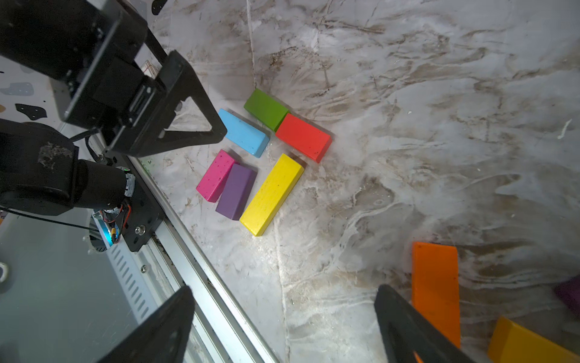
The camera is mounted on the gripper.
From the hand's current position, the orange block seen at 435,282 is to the right.
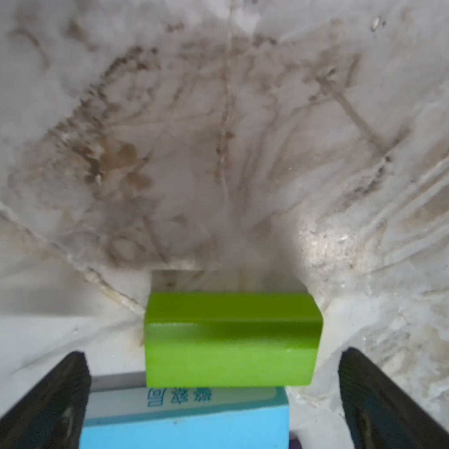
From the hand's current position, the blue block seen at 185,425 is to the left.
